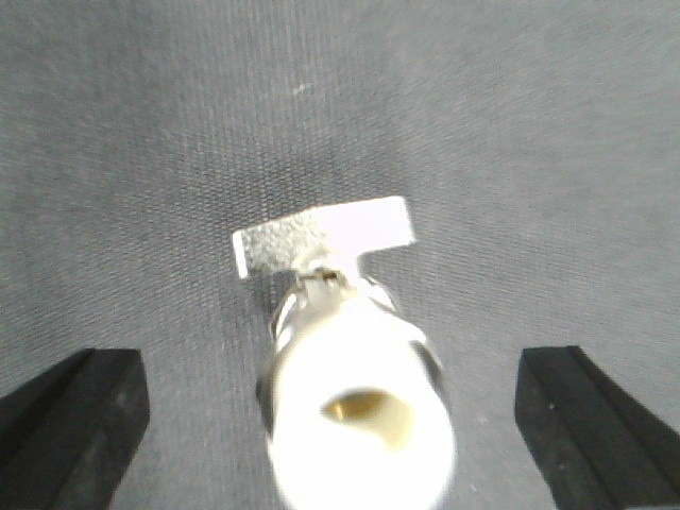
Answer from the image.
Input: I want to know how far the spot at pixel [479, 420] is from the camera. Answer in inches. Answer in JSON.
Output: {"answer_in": 7.7}
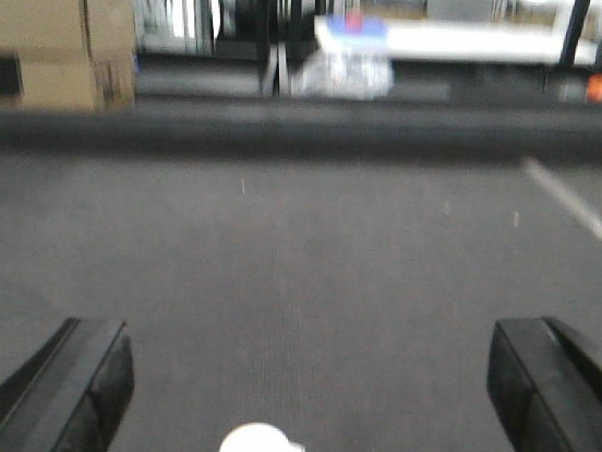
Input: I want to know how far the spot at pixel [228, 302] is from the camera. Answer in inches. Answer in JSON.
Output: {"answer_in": 24.1}
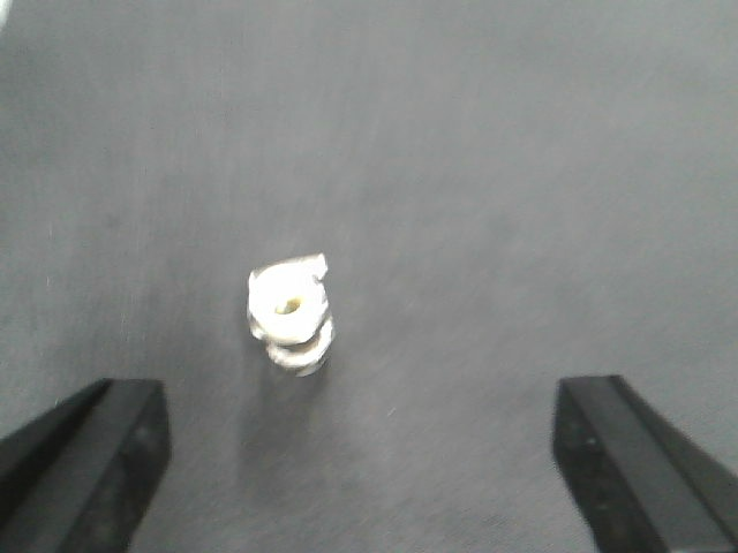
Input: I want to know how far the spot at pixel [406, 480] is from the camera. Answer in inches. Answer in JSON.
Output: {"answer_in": 13.3}
